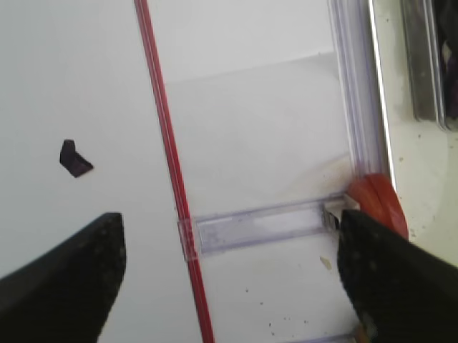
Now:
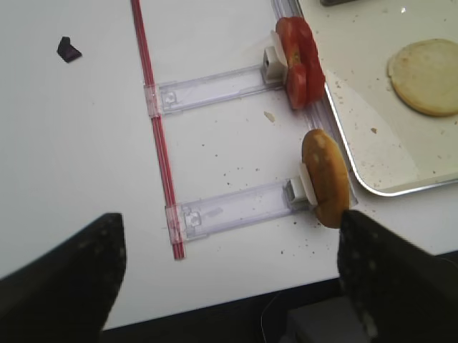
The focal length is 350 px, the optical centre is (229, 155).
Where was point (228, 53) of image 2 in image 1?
[282, 179]
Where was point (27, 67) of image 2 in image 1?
[25, 182]
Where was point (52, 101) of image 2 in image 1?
[66, 229]
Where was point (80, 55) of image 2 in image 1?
[91, 168]
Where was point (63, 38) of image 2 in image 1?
[65, 142]
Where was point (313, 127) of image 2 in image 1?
hidden
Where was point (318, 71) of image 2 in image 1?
hidden
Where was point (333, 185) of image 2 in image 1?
out of view
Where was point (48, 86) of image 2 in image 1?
[57, 209]
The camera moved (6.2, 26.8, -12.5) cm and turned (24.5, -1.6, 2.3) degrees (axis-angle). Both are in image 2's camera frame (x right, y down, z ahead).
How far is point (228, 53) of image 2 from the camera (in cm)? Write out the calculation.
Match in image 1: (282, 179)
Lens distortion: small
Corrected for the turn = (282, 179) rotated by (-24.5, 1.6, -2.3) degrees = (304, 342)
Parallax in y = 342 - 53 = 289 px
Pixels from centre = 342 - 155 = 187 px
Depth = (focal length × move down - pixels from centre × move ahead) / parallax = (350 × 26.8 - 187 × (-12.5)) / 289 = (9380 - (-2337.5)) / 289 = 11717.5 / 289 = 40.5 cm
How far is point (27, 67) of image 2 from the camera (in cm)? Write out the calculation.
Match in image 1: (25, 182)
Lens distortion: small
Corrected for the turn = (25, 182) rotated by (-24.5, 1.6, -2.3) degrees = (15, 356)
Parallax in y = 356 - 67 = 289 px
Pixels from centre = 356 - 155 = 201 px
Depth = (focal length × move down - pixels from centre × move ahead) / parallax = (350 × 26.8 - 201 × (-12.5)) / 289 = (9380 - (-2512.5)) / 289 = 11892.5 / 289 = 41.2 cm
